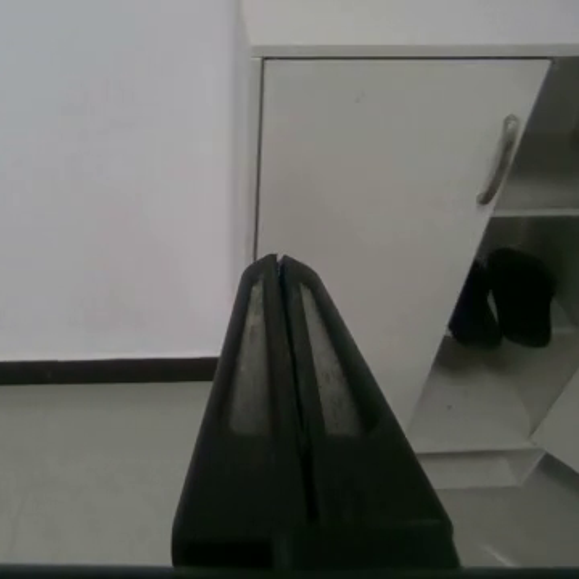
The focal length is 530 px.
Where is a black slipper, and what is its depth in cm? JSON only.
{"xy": [521, 280], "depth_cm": 81.8}
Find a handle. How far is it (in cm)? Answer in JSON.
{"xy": [512, 123], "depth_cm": 47.0}
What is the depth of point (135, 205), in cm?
84.2
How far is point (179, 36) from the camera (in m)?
0.675
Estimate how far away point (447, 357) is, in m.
1.004
